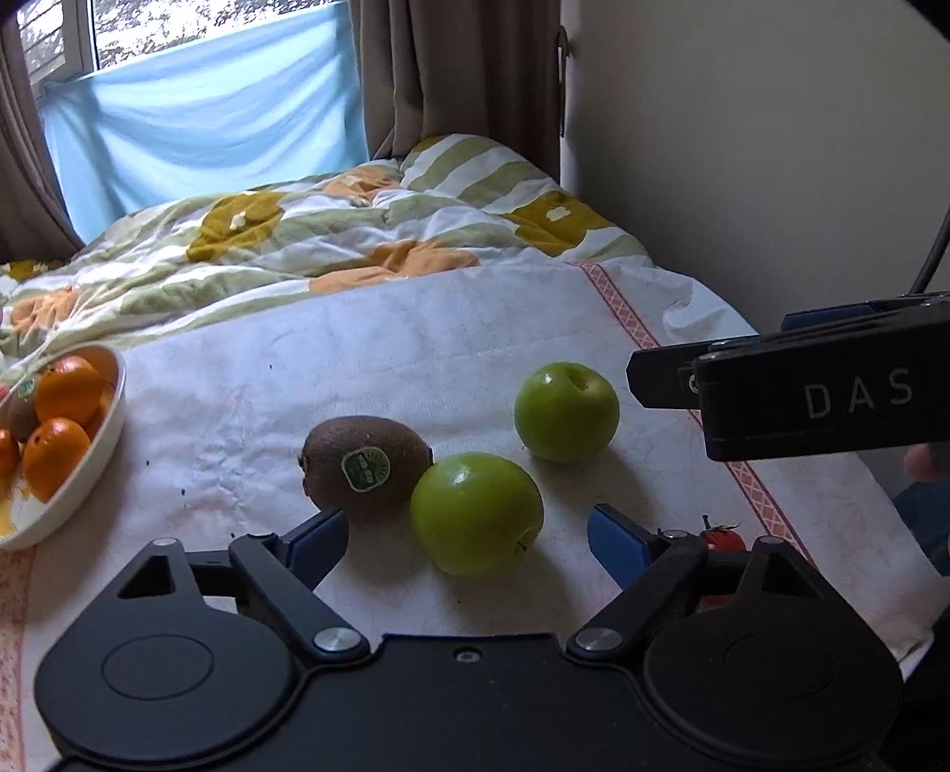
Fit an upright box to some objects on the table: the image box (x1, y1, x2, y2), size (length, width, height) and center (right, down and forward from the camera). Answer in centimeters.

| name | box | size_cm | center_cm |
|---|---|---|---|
| green apple | [410, 452, 543, 578] | [4.7, 4.7, 4.7] | [0.0, 6.0, 18.3] |
| green apple | [514, 362, 620, 463] | [4.9, 3.7, 4.7] | [4.6, 2.0, 22.5] |

